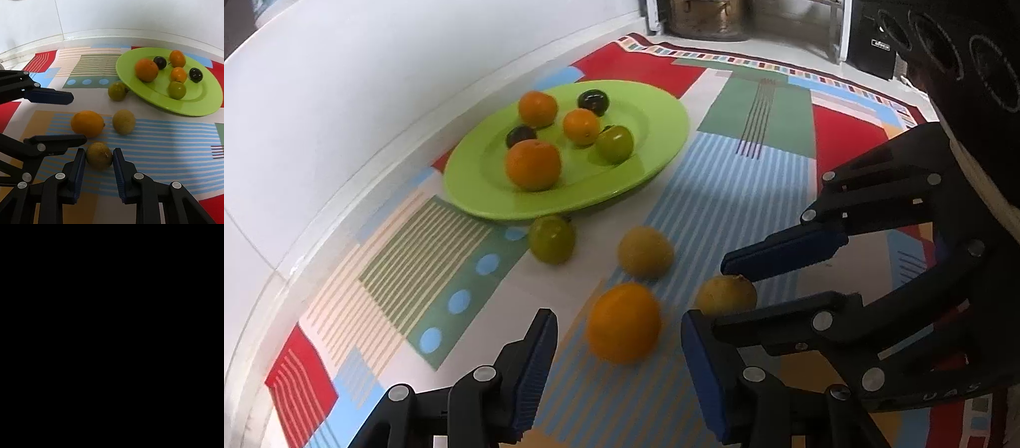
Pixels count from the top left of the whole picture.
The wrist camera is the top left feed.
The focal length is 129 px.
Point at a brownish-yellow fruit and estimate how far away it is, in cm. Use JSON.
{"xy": [98, 156], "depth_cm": 10.9}
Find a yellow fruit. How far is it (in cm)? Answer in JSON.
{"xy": [123, 121], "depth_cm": 14.0}
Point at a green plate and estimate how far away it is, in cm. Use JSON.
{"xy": [207, 103], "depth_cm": 14.8}
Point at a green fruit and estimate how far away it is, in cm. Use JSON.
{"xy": [117, 90], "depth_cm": 17.5}
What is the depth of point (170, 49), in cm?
25.8
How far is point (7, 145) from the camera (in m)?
0.076
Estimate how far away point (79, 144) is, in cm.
12.1
